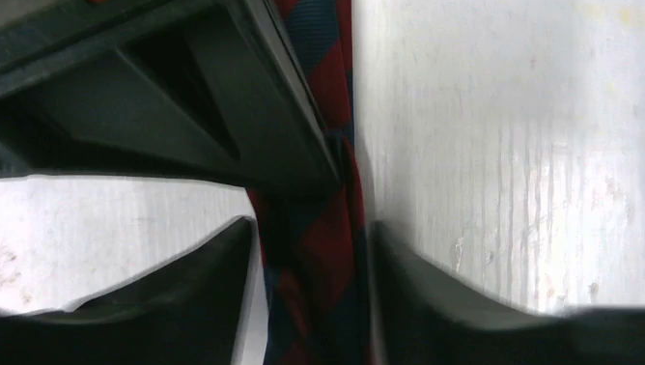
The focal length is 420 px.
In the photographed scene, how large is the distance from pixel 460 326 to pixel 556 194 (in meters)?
0.11

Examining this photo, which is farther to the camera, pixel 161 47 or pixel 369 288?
pixel 369 288

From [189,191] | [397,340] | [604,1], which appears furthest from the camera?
[189,191]

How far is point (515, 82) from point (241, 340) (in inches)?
5.46

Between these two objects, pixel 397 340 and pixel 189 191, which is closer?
pixel 397 340

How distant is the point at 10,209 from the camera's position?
0.609ft

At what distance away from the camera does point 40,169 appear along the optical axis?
0.299ft

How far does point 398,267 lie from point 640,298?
98mm

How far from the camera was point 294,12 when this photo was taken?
0.499 ft

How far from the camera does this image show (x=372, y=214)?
153 millimetres

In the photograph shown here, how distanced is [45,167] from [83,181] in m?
0.10

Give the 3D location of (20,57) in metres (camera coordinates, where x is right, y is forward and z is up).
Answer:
(-0.048, 0.066, 0.020)

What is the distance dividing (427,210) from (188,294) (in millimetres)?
93

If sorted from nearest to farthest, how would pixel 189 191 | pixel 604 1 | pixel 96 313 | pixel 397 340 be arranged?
pixel 96 313 < pixel 397 340 < pixel 604 1 < pixel 189 191

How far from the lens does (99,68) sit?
0.270 ft

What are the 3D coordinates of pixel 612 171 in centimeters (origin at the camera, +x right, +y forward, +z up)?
(9.6, 13.7, 0.4)

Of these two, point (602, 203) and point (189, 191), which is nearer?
point (602, 203)

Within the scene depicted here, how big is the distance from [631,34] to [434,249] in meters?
0.10

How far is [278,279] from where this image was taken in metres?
0.16

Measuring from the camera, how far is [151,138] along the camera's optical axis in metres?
0.10

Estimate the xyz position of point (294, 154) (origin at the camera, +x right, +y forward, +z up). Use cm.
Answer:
(-0.7, 11.4, 0.8)

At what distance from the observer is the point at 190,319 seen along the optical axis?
0.08 m

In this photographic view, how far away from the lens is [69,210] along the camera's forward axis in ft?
0.59
